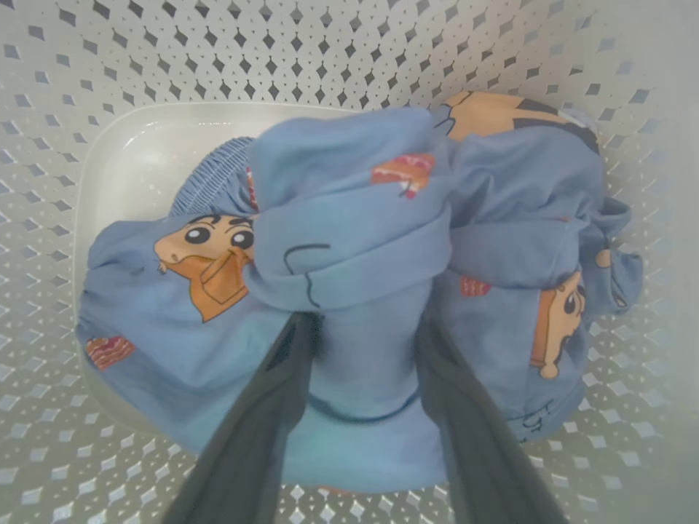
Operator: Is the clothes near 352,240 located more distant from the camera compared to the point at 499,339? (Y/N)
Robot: N.
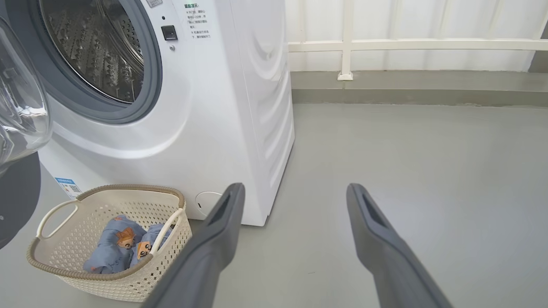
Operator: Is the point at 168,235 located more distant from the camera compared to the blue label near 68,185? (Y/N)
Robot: N.
